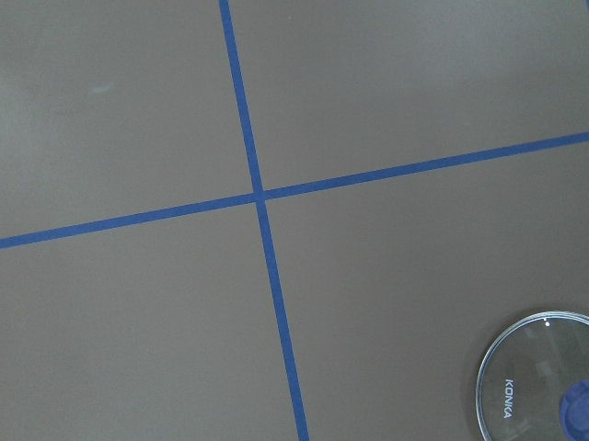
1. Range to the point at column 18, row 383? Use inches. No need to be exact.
17
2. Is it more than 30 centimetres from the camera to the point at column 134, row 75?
yes
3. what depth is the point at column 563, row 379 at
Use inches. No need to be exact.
17
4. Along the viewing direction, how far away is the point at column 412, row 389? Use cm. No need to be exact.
43
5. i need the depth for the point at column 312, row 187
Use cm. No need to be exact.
45
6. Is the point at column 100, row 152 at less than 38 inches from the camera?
yes
